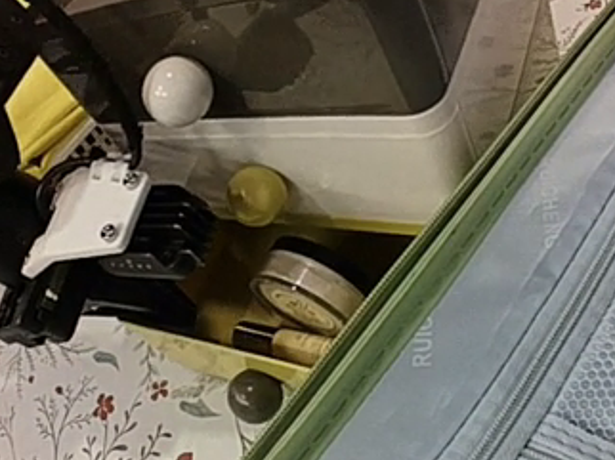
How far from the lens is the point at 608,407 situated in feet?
0.67

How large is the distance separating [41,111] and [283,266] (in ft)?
0.90

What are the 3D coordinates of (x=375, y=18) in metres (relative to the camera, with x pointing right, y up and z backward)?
(0.022, 0.071, -0.210)

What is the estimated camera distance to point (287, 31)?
22.8 cm

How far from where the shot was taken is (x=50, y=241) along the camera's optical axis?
10.81 inches

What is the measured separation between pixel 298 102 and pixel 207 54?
0.137 ft

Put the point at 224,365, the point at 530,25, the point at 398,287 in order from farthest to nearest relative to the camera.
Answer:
the point at 224,365 → the point at 530,25 → the point at 398,287

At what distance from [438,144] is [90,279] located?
0.17 meters

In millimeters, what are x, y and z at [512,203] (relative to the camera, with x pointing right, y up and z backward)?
(80, 11, -245)

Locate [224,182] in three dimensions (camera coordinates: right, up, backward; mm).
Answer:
(-42, 24, -324)

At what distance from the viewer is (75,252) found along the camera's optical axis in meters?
0.26

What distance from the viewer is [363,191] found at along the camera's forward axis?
28.6 cm

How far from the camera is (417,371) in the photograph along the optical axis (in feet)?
0.73

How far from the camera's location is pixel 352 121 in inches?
9.95

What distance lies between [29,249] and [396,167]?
0.17 metres

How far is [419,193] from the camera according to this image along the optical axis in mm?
273

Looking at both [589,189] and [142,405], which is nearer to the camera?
[589,189]

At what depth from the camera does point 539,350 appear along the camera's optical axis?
0.712ft

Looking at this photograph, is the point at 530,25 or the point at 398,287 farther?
the point at 530,25

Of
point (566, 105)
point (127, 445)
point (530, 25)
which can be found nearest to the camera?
point (566, 105)

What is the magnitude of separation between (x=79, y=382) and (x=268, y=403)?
183 millimetres

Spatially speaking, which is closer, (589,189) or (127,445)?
(589,189)

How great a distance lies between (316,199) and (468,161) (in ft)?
0.25
